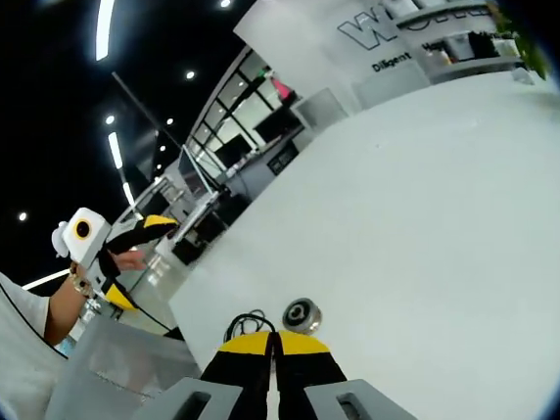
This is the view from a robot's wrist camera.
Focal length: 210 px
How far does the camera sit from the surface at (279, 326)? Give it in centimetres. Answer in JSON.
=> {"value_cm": 22.6}
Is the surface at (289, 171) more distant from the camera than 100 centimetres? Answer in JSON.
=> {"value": false}
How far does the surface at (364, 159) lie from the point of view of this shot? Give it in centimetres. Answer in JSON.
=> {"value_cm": 46.3}
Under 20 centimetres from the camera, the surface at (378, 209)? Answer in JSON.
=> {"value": false}
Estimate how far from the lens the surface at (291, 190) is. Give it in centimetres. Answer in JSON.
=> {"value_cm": 60.8}
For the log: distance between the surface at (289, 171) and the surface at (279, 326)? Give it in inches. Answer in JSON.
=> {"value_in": 26.0}
